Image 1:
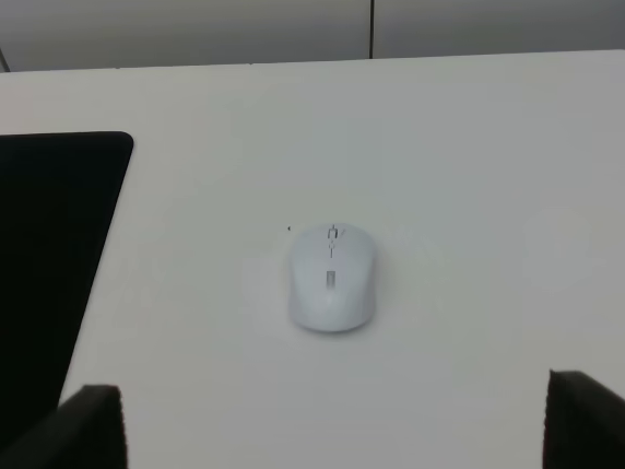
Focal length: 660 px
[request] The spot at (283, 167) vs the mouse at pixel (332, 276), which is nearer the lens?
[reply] The mouse at pixel (332, 276).
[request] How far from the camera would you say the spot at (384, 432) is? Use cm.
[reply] Close to 40.1 centimetres.
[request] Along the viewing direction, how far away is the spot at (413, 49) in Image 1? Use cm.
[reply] The depth is 75.7 centimetres.
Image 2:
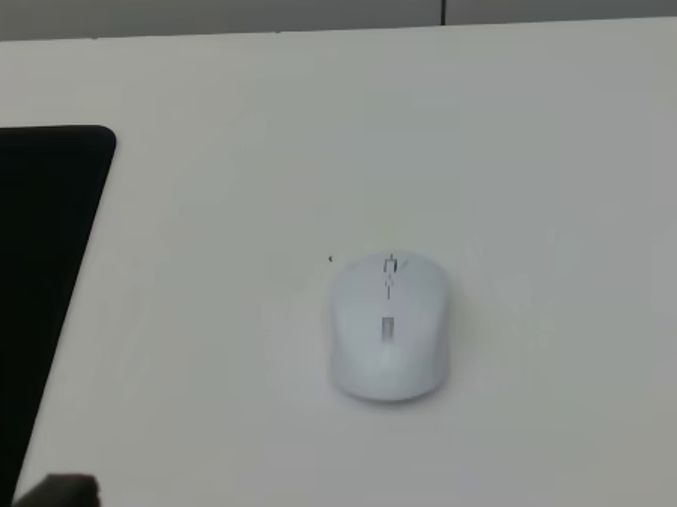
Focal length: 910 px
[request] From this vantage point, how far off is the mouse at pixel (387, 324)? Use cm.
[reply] I'd estimate 45.9 centimetres.
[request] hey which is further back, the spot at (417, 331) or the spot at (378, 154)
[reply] The spot at (378, 154) is deeper.
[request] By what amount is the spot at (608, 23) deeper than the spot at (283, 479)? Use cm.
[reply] The spot at (608, 23) is 23.6 centimetres farther back.
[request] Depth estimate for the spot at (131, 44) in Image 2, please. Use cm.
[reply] Around 68.0 centimetres.
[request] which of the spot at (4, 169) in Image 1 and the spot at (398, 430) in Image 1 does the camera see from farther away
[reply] The farther one is the spot at (4, 169) in Image 1.
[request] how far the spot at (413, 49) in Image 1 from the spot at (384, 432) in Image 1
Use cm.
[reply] Roughly 48.9 centimetres.
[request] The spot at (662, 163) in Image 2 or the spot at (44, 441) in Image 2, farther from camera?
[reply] That would be the spot at (662, 163) in Image 2.
